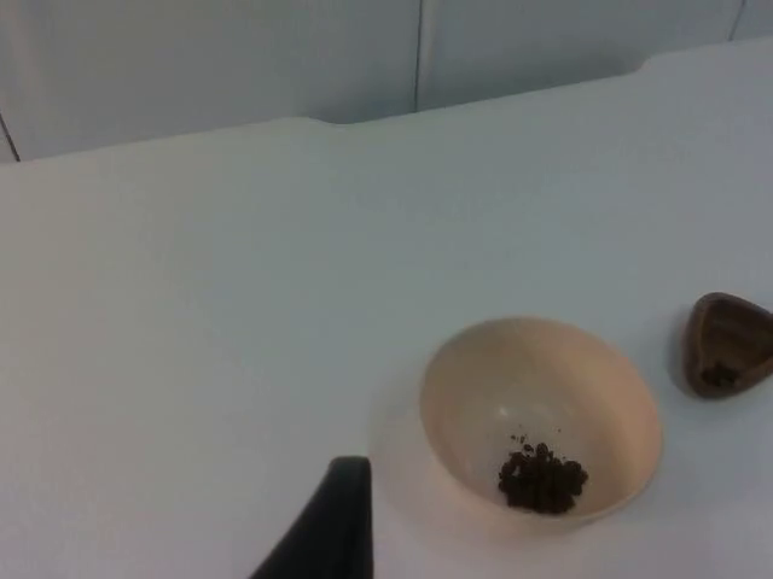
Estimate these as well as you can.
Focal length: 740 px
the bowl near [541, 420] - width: 13.2 cm
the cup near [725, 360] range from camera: 54.7 cm
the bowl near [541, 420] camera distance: 51.1 cm
